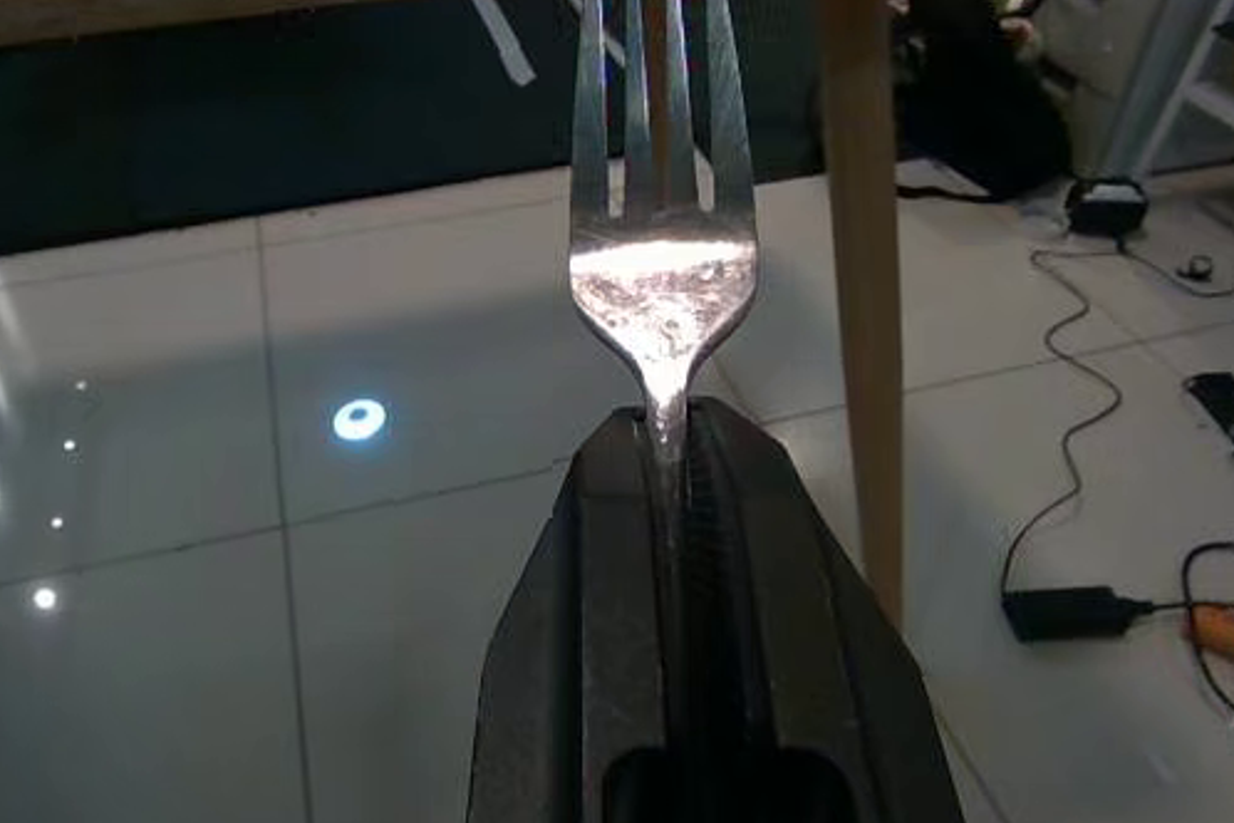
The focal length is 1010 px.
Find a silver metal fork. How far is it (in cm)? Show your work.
Pixel: (660, 268)
Endpoints: (571, 228), (754, 228)
Span in pixels = 754 - 571 = 183 px
Physical span ≈ 2.3 cm
Depth = focal length * physical span / span in pixels = 1010 * 2.3 / 183 = 12.7 cm
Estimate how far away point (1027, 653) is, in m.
0.981
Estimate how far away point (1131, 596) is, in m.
1.035
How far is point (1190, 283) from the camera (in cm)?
144.1
